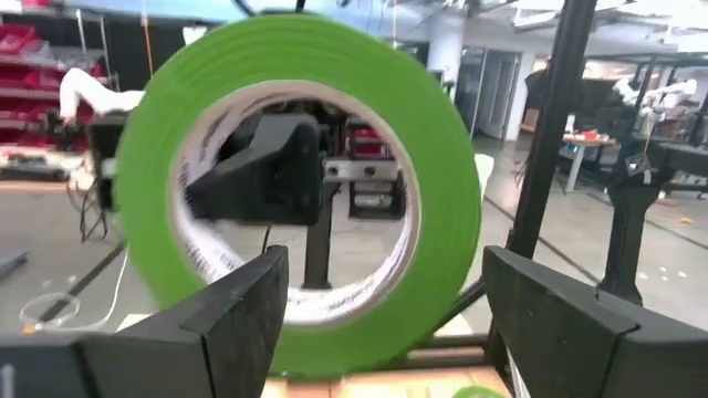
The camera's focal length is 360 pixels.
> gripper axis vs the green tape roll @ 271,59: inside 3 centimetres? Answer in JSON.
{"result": false}
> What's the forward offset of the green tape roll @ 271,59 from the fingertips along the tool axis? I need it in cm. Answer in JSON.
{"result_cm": 2}
